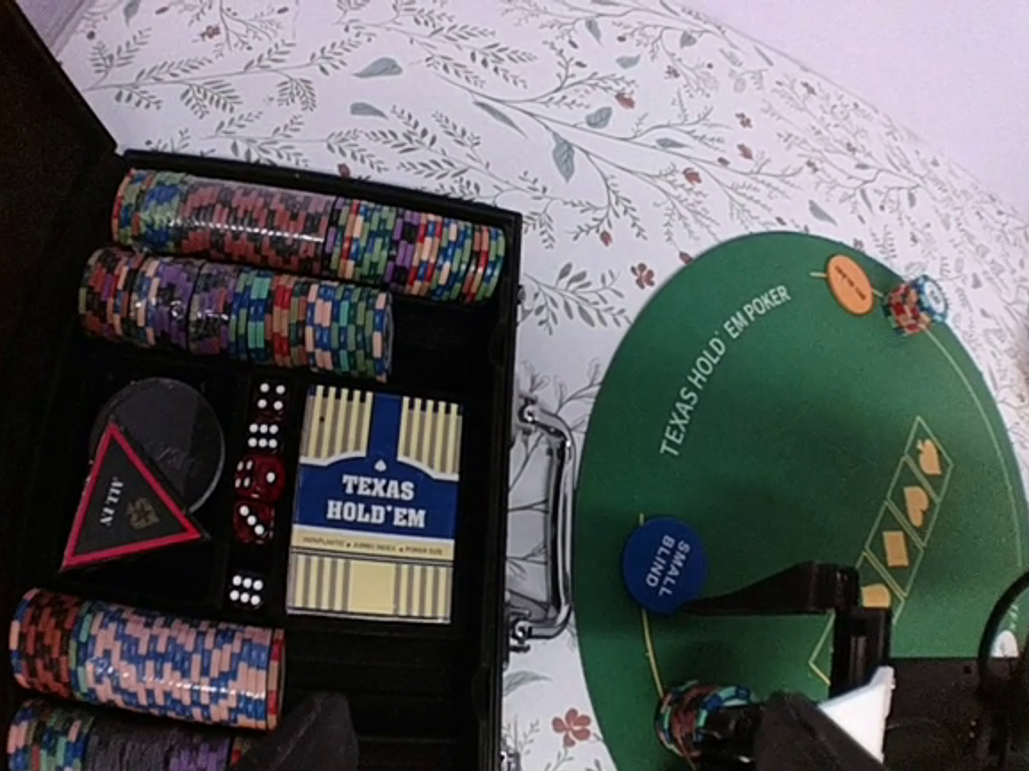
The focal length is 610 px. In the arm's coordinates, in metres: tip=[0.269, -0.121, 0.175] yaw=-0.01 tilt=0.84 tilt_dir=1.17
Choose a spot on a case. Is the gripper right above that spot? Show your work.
Case: at (419, 686)
Where the gripper would land: (408, 655)
Offset right in the image ≈ 0.005 m
Offset up in the image ≈ -0.014 m
Image right, in the arm's axes = (cos(yaw), sin(yaw)) = (cos(-0.01), sin(-0.01)) = (1.000, -0.010)
Image up, in the arm's axes = (-sin(yaw), cos(yaw)) = (0.010, 1.000)
Move = offset right · image right + offset up · image up = 0.005 · (1.000, -0.010) + (-0.014) · (0.010, 1.000) = (0.005, -0.014) m
New position = tip + move = (0.269, -0.121) + (0.005, -0.014) = (0.274, -0.135) m
Distance to move = √(0.005² + (-0.014)²) = 0.015 m
Lined up (within 0.02 m)? 0.015 < 0.02, so yes
